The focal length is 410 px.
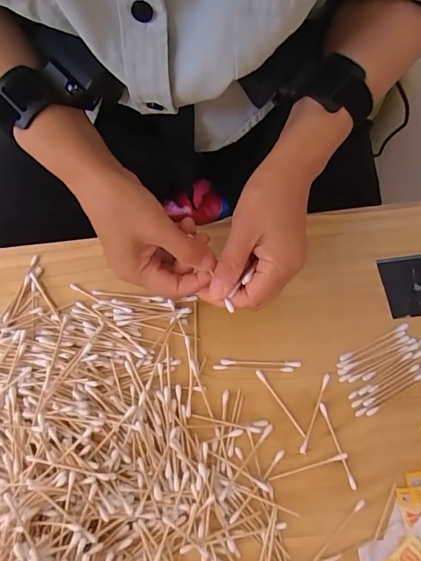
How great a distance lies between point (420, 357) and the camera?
373mm

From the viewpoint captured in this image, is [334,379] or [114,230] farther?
[334,379]

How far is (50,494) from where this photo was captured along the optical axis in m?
0.322

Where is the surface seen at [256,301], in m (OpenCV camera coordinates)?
(0.034, 0.015, 0.300)

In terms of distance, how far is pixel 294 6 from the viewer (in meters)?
0.220

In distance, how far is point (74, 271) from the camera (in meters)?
0.413

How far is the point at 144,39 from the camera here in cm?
25.3

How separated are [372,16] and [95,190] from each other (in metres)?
0.240

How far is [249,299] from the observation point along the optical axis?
0.299m

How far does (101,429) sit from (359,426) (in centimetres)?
22.5

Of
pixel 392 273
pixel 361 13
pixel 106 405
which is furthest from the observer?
pixel 392 273

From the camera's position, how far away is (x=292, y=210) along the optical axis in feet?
0.974

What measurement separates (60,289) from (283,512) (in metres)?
0.287

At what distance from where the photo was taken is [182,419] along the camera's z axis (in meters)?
0.360

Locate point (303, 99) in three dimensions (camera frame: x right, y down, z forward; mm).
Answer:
(71, -138, 311)

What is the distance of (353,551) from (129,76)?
1.305 feet

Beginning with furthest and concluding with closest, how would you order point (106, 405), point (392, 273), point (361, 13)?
point (392, 273) > point (106, 405) > point (361, 13)

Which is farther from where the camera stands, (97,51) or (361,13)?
(361,13)

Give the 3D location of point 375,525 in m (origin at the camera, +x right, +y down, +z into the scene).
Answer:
(0.134, 0.200, 0.334)

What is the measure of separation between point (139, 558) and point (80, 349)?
0.583ft

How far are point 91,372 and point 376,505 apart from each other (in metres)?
0.269

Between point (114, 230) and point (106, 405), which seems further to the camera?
point (106, 405)

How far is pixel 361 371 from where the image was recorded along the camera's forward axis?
0.370 meters
